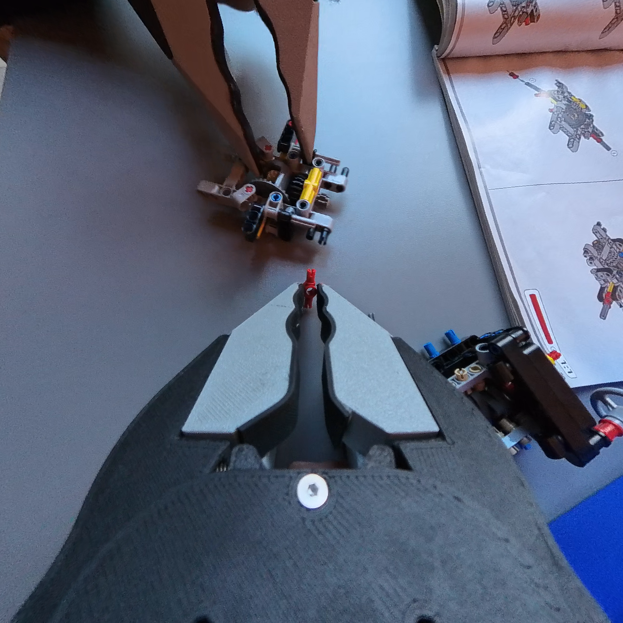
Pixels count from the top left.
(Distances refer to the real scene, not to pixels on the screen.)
How far is the spot at x=147, y=327 from the spot at x=422, y=27? Roughly is fine.
Answer:
Close to 33 centimetres.
Distance from the spot at x=119, y=64 to the red pin at x=309, y=289? Roughly is fine.
Answer:
~24 centimetres
Are the camera and the red pin at x=309, y=289 less than 6 centimetres apart?
Answer:
nope
how far away is the spot at x=604, y=179 from the spot at x=10, y=254
Roughly is fine.
Answer:
That's roughly 40 centimetres.
